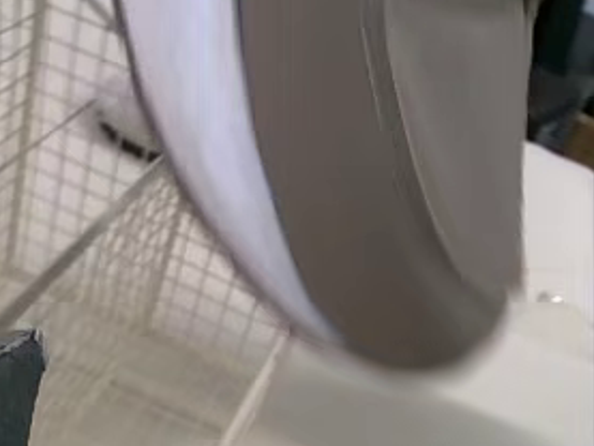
- Estimate the true distance between pixel (x=97, y=412) and pixel (x=554, y=414). Use a full sentence.
- Taking depth into account, pixel (x=97, y=412) and pixel (x=554, y=414) are 26.1 cm apart.
- i need the depth for pixel (x=144, y=357)
Use a full sentence.
- From the viewpoint of this photo, pixel (x=144, y=357) is 41.4 cm away.
- What's the depth to pixel (x=13, y=346)? Use a full sentence.
- In this image, the depth of pixel (x=13, y=346) is roughly 9.1 cm.
- In this photo, does pixel (x=97, y=412) lie less than 20 cm from the point the shot was taken from? Reply YES or NO.
- NO
- camera distance: pixel (x=191, y=380) less than pixel (x=586, y=423)? Reply YES or NO.
- YES
- Please determine how far apart pixel (x=144, y=357) and pixel (x=13, y=346) are. Use a full sentence.
- The distance separating pixel (x=144, y=357) and pixel (x=13, y=346) is roughly 33.1 cm.
- How far back from the lens is pixel (x=131, y=399)? Use a full sentence.
- As far as I can tell, pixel (x=131, y=399) is 39.1 cm from the camera.
